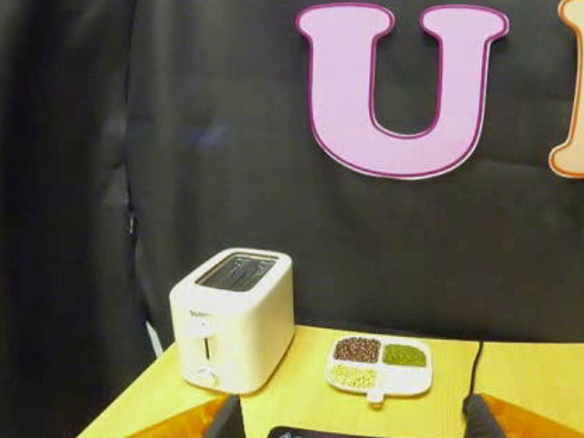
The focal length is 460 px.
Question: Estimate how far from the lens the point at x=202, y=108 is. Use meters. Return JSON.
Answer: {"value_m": 0.729}

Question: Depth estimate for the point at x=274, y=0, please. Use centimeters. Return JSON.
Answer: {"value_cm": 63.6}

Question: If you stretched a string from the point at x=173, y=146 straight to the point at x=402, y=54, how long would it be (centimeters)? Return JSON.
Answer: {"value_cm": 42.6}

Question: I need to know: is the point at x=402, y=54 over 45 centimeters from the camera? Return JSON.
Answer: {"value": true}

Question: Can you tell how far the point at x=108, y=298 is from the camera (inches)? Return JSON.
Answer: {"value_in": 33.5}

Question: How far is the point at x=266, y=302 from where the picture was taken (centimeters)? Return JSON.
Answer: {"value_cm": 58.3}

